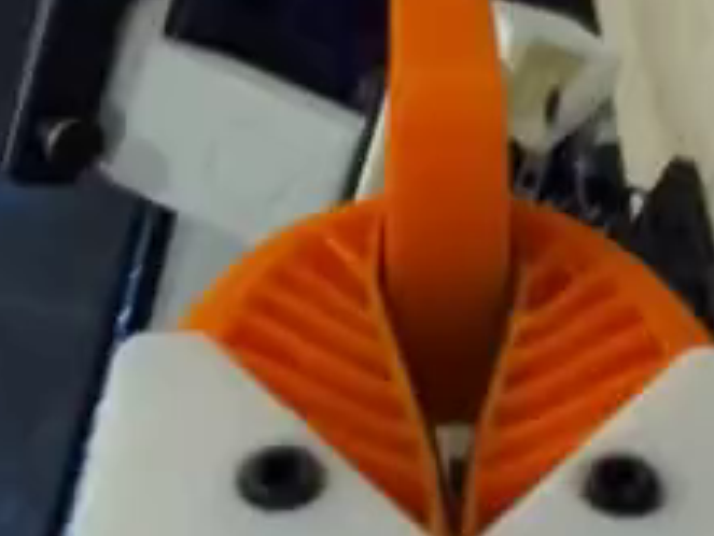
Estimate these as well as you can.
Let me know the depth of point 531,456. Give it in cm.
Approximately 15.6 cm
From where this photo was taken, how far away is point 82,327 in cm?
Approximately 279.4 cm
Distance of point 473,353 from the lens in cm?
Approximately 17.8 cm
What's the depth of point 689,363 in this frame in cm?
Approximately 15.9 cm
